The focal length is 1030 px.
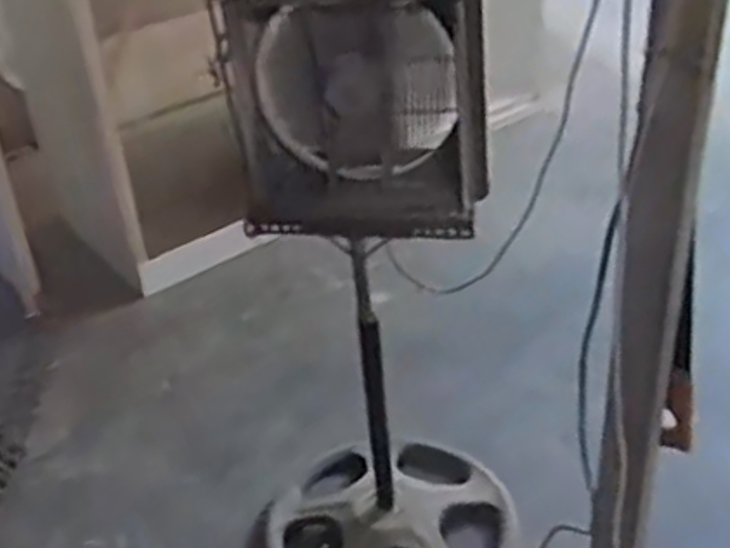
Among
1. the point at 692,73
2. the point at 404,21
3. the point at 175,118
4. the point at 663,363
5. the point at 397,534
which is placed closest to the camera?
the point at 692,73

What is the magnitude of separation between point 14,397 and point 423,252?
45.02 inches

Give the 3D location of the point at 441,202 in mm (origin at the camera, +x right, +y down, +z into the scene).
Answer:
(115, -109, 1565)

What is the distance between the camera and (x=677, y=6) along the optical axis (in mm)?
1055

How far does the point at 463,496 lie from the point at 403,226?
65.1 cm

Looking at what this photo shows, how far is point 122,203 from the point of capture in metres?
2.507

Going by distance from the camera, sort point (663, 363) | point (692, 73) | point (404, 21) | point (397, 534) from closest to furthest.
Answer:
point (692, 73) → point (663, 363) → point (404, 21) → point (397, 534)

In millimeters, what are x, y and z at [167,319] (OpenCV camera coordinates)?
(-477, 111, 2462)

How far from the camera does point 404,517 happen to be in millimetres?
1912

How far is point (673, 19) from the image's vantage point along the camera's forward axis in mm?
1067

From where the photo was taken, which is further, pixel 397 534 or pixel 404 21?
pixel 397 534

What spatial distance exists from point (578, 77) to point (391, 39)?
1.382 feet

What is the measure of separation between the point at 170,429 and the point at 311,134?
116.8 centimetres

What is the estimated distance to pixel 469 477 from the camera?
6.622 feet

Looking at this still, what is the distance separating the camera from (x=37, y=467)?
2.096 m

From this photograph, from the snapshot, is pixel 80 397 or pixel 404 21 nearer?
pixel 404 21

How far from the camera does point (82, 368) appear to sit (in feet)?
7.942

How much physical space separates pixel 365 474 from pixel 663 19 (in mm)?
1224

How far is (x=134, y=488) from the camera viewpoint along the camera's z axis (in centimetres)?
252.9

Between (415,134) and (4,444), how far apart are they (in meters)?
1.197

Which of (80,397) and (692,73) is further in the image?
(80,397)

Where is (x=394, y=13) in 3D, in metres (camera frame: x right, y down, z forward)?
(0.042, -0.375, 1.486)

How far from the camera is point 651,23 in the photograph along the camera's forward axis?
42.21 inches
